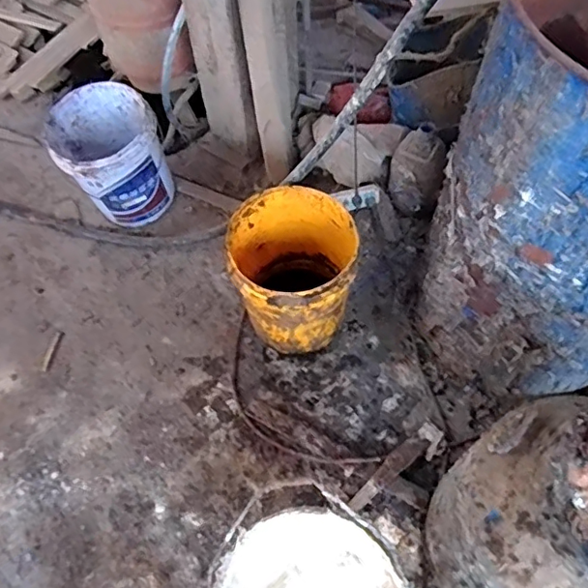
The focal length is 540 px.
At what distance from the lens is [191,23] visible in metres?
1.400

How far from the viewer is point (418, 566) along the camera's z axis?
1.158 meters

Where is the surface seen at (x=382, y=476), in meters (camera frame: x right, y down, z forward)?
(0.205, 0.421, 1.245)

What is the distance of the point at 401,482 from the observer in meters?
1.248

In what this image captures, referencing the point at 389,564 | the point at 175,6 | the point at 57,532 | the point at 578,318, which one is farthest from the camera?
the point at 175,6

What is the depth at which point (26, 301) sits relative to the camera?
1.504 m

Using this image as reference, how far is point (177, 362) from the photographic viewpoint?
1.438 metres

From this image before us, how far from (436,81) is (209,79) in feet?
2.122

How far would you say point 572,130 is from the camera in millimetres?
732

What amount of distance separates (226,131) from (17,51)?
991mm

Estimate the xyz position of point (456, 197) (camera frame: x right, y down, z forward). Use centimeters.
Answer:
(32.3, -19.1, 106.8)

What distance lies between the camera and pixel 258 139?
1.631 meters

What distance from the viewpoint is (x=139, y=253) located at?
160.9cm

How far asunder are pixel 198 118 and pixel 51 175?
51.4 cm

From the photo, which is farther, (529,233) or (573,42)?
(573,42)

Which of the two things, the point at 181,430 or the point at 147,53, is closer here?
the point at 181,430

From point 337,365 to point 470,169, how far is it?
63.9 centimetres

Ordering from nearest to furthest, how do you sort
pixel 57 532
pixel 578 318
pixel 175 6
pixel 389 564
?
pixel 389 564 → pixel 578 318 → pixel 57 532 → pixel 175 6

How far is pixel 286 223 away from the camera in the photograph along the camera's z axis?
1.350 meters

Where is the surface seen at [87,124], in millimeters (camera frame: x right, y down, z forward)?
(-596, -490, 1555)

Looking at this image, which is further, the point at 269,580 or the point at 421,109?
the point at 421,109

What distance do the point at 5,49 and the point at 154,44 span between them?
0.805 m

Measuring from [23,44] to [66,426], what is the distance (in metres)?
1.499
